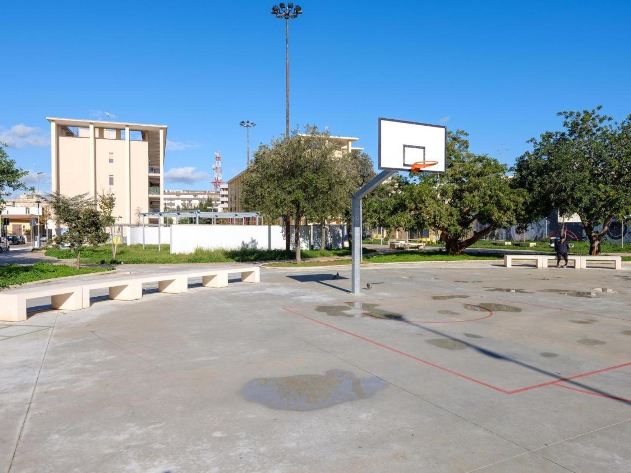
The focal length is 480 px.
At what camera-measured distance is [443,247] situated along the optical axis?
4193 cm

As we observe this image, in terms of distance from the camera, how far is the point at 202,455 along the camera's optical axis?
4517mm

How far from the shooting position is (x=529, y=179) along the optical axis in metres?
30.2

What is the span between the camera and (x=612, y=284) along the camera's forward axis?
59.3 ft

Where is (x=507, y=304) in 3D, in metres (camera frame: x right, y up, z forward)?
(5.42, -1.91, 13.37)

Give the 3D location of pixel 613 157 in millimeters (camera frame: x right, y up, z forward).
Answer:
(18306, 4855, 28939)

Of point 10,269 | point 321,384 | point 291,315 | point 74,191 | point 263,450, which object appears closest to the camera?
point 263,450

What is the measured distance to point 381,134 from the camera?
46.3ft

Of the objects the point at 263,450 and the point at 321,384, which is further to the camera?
the point at 321,384

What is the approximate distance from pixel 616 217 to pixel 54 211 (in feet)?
107

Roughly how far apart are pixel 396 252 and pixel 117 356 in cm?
2930

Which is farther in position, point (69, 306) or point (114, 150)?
point (114, 150)

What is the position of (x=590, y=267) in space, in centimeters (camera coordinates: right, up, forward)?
(1515, -170, 2595)

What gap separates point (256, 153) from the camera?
26196 millimetres

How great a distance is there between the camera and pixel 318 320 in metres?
11.1

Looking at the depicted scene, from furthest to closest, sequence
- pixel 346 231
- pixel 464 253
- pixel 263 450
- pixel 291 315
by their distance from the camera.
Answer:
pixel 346 231, pixel 464 253, pixel 291 315, pixel 263 450

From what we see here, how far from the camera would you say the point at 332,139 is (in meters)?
26.9

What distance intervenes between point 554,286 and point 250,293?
11.1m

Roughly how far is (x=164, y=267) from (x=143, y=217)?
111ft

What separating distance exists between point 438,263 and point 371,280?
32.3 feet

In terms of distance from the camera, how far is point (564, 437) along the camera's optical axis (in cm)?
483

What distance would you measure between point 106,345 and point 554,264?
83.7 ft

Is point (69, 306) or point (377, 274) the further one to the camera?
point (377, 274)
